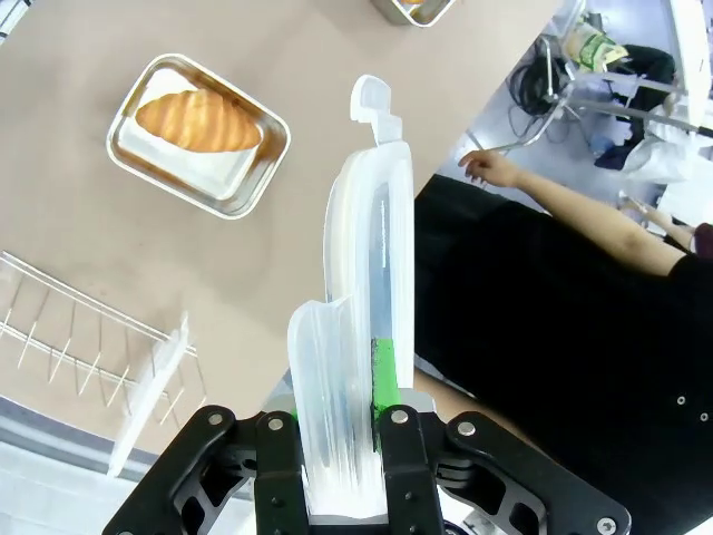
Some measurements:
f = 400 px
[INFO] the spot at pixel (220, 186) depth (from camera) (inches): 18.3
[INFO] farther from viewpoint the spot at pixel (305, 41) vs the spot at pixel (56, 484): spot at pixel (56, 484)
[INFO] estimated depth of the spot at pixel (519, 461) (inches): 3.4
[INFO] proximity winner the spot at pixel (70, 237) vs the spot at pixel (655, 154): spot at pixel (70, 237)
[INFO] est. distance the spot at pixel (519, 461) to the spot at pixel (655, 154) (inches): 109.4
